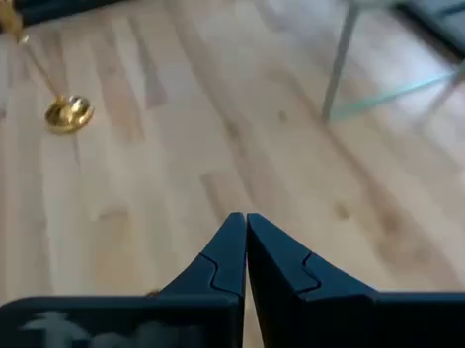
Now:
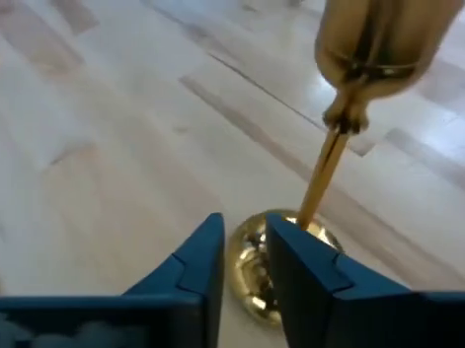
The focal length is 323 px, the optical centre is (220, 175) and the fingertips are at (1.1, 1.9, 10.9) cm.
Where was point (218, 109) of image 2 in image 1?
[216, 213]
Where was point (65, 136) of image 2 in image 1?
[114, 198]
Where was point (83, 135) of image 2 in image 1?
[124, 202]
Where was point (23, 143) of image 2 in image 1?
[88, 195]
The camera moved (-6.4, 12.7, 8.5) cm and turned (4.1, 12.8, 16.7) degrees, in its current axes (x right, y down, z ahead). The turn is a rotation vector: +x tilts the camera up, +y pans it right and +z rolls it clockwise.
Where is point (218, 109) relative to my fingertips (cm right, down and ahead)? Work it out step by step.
Match in image 1: (216, 213)
Lens distortion: small
With the camera's turn undone = (216, 213) rotated by (-4.1, -12.8, -16.7) degrees = (158, 248)
Parallax in y = 248 - 109 = 139 px
Pixels from centre = 248 - 175 = 73 px
Depth = (focal length * move down - pixels from centre * move ahead) / parallax = (323 * 12.7 - 73 * 8.5) / 139 = (4102.1 - 620.5) / 139 = 3481.6 / 139 = 25.0 cm
Right of the camera = (x - centre x) * depth / focal length = (218 - 220) * 25.0 / 323 = -0.2 cm
Down from the camera = (y - centre y) * depth / focal length = (109 - 175) * 25.0 / 323 = -5.1 cm
Offset = (right, down, depth) - fingertips = (-0.2, -5.1, 25.0) - (1.1, 1.9, 10.9) = (-1.3, -7.0, 14.1) cm
Between the fingers? no
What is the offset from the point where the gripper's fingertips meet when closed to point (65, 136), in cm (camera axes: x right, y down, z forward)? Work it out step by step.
Match in image 1: (114, 198)
Lens distortion: small
With the camera's turn undone = (114, 198) rotated by (-4.1, -12.8, -16.7) degrees = (42, 269)
Parallax in y = 269 - 136 = 133 px
Pixels from centre = 269 - 175 = 94 px
Depth = (focal length * move down - pixels from centre * move ahead) / parallax = (323 * 12.7 - 94 * 8.5) / 133 = (4102.1 - 799) / 133 = 3303.1 / 133 = 24.8 cm
Right of the camera = (x - centre x) * depth / focal length = (65 - 220) * 24.8 / 323 = -11.9 cm
Down from the camera = (y - centre y) * depth / focal length = (136 - 175) * 24.8 / 323 = -3.0 cm
Offset = (right, down, depth) - fingertips = (-11.9, -3.0, 24.8) - (1.1, 1.9, 10.9) = (-13.0, -4.9, 13.9) cm
Between the fingers? no
